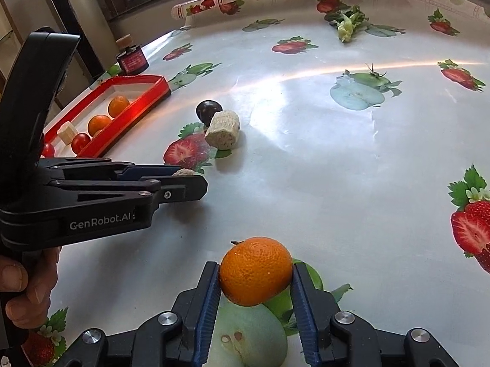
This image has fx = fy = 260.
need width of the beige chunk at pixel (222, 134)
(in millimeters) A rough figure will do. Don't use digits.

Twenty-seven millimetres.

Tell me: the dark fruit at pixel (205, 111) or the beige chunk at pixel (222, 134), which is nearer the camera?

The beige chunk.

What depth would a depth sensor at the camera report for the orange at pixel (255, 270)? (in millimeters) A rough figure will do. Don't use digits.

One hundred four millimetres.

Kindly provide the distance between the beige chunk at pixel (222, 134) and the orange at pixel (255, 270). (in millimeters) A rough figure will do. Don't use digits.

One hundred forty-six millimetres.

